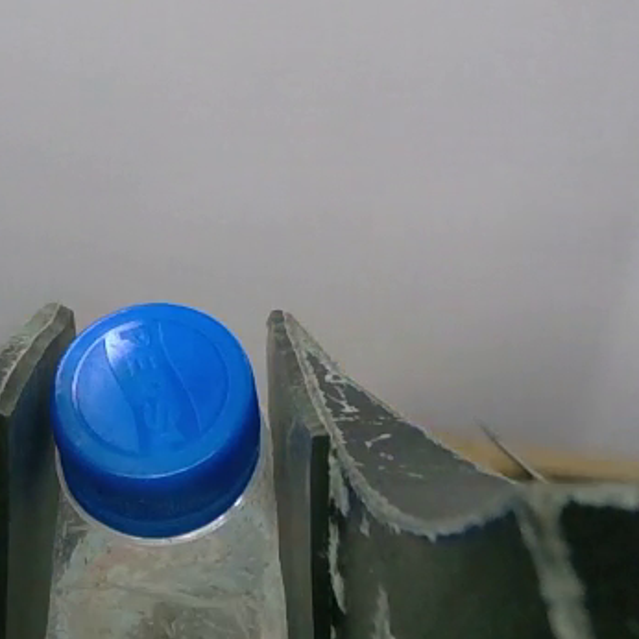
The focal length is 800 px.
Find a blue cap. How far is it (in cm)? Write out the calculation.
Position in the image: (156, 414)
Edge pixels: (138, 305), (174, 535)
Span in pixels = √((174 − 138)² + (535 − 305)²) = 233 px
Physical span ≈ 3.3 cm
Distance from the camera = focal length × physical span ÷ span in pixels = 800 × 3.3 ÷ 233 = 11.3 cm
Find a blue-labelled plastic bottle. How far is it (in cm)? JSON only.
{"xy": [139, 368], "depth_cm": 11.5}
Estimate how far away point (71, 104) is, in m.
0.572
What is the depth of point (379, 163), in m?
0.701
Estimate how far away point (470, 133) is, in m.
0.730
